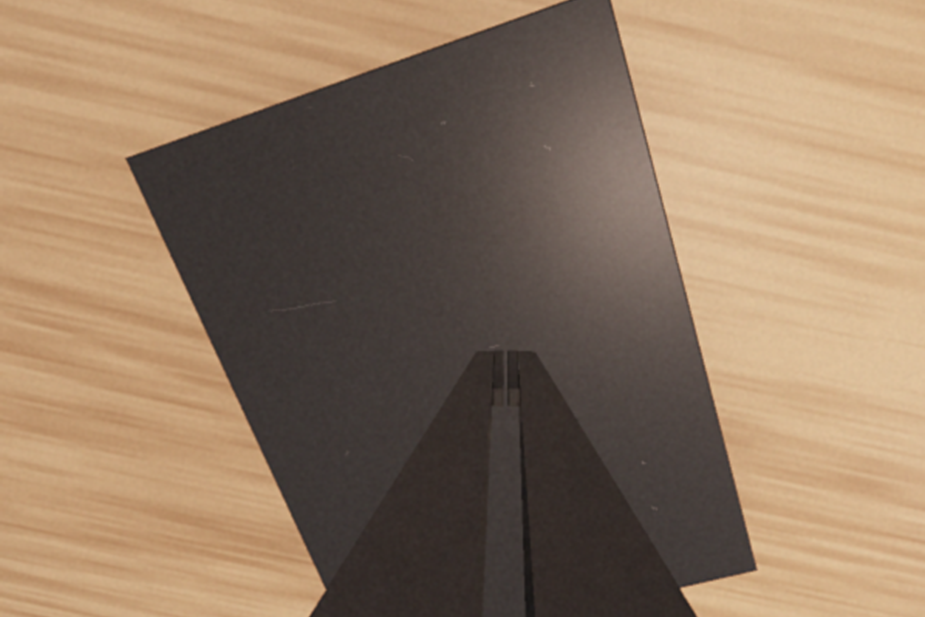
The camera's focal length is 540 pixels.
How far up or down in the gripper frame must the TCP shift to be aligned with the box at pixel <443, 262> in metres?
-> up 0.012 m
Check the distance from my fingertips to the spot at pixel <543, 320>.
a: 0.015 m b: 0.088 m c: 0.049 m d: 0.027 m
-> c
Looking at this frame, how far are the fingertips from the spot at pixel <235, 71>?
a: 0.151 m b: 0.281 m
-> a
Quick one: lateral offset from the jaws to the box?
a: right 0.021 m b: left 0.021 m
-> b
would 0.03 m of forward travel leave the gripper short of the box
a: No b: Yes
-> b
